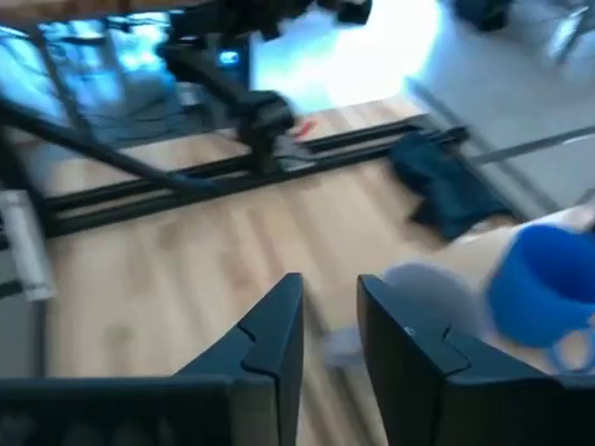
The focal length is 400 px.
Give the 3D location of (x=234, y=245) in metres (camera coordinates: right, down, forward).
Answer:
(-0.099, 0.036, 0.639)

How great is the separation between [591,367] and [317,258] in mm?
365

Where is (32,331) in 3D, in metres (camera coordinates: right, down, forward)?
(-0.353, 0.145, 0.536)

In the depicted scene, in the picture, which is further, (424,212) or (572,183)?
(572,183)

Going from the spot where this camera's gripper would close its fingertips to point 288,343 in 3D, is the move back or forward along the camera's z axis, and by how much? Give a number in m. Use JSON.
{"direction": "back", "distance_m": 0.042}

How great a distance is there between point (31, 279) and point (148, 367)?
0.217m

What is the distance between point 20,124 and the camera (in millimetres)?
506

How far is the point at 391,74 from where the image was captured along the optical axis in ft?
9.639

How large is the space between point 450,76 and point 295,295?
326.9 cm

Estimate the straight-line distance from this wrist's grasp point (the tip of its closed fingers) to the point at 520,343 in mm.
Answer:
343

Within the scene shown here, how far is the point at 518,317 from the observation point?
1.134 feet

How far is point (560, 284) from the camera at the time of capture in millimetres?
369

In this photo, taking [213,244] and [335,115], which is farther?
[335,115]

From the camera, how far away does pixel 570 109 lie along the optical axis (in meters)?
2.689

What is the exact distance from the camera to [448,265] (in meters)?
0.437

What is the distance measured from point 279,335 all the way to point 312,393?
0.468 m

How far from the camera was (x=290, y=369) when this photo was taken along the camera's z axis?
0.065m

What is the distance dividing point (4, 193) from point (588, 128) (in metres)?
3.080

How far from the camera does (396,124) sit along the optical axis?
84.0 centimetres

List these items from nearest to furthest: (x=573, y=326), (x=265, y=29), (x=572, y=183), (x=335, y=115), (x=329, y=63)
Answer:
(x=573, y=326)
(x=265, y=29)
(x=335, y=115)
(x=572, y=183)
(x=329, y=63)

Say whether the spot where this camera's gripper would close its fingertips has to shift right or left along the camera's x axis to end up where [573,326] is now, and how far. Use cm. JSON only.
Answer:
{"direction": "right", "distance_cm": 21.9}

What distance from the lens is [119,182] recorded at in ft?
2.317

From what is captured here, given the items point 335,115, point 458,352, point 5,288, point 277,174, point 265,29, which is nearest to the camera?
point 458,352

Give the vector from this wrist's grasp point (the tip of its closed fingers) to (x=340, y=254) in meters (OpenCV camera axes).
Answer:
(0.055, 0.031, 0.524)

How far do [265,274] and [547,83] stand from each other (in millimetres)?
3167

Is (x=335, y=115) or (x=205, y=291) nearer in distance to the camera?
(x=205, y=291)

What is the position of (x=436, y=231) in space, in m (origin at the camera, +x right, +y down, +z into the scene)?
(0.225, 0.013, 0.647)
